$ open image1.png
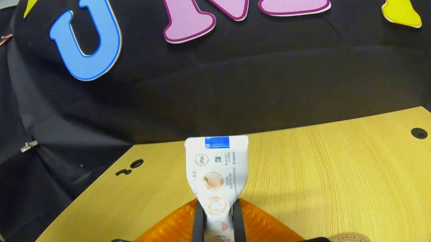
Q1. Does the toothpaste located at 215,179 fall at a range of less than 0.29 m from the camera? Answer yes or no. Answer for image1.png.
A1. yes

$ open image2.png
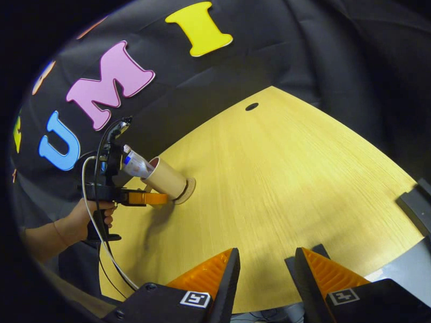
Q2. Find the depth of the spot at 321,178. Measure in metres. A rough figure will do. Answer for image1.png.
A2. That's 0.28 m.

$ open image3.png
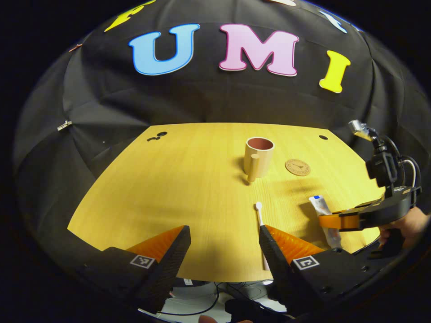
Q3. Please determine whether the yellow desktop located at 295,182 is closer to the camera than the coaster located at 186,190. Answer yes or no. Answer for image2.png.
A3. yes

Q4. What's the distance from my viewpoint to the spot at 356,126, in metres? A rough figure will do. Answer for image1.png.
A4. Roughly 0.36 m from the viewpoint.

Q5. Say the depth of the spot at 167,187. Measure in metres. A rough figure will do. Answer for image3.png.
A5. 0.38 m.

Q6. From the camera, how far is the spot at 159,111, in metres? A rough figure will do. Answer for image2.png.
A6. Close to 0.68 m.

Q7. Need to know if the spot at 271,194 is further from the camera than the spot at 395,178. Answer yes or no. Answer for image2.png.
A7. yes

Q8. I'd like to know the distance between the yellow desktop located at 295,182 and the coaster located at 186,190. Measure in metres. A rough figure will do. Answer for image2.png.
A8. That's roughly 0.28 m.

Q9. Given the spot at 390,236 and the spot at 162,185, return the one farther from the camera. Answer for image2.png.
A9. The spot at 162,185 lies farther out.

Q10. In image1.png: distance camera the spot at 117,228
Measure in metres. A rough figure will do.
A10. The spot at 117,228 sits about 0.29 m away.

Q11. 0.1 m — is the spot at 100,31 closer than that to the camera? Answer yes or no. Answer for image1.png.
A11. no

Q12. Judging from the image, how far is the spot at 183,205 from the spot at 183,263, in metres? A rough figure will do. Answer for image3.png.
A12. My estimate is 0.16 m.

